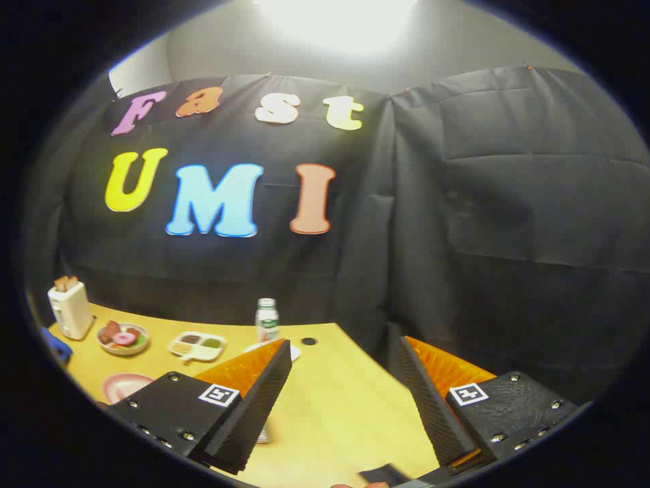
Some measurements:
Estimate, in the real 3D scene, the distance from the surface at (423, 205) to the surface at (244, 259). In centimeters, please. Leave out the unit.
68.3

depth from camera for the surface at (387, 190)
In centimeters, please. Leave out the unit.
89.1

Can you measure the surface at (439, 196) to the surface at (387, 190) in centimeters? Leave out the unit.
25.9

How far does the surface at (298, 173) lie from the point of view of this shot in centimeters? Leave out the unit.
83.3

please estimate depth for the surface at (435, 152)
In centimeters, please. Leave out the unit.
69.1

